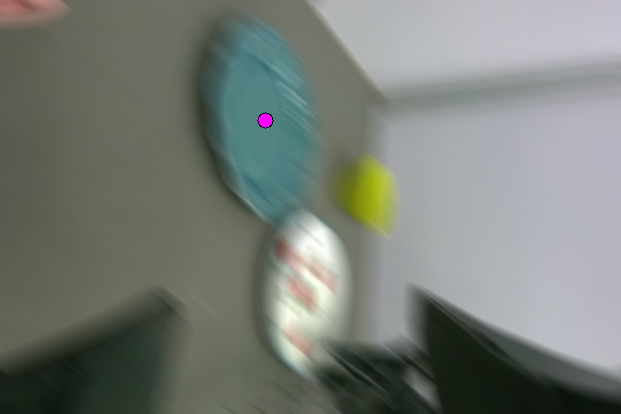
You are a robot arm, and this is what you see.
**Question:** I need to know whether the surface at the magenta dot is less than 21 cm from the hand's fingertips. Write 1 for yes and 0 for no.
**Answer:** 0

